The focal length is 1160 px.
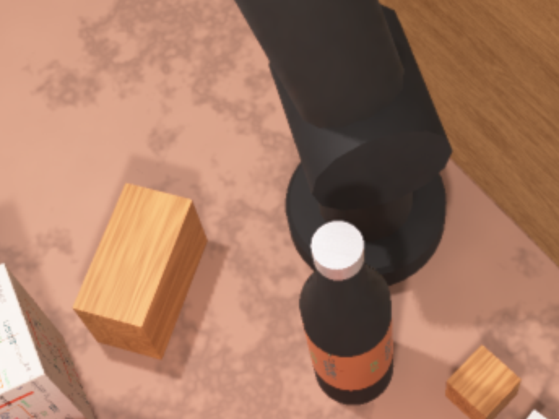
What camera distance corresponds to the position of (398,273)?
2.904ft

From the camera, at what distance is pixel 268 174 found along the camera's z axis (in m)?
0.957

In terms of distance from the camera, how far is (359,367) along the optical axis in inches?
31.00

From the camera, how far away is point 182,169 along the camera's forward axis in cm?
96.7

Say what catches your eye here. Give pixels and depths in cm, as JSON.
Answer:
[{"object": "box", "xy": [8, 366], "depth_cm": 75.0}]

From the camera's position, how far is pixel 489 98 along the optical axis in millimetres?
1992

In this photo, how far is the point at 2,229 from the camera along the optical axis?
3.148ft

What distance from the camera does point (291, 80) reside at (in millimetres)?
674

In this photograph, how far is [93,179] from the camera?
971mm
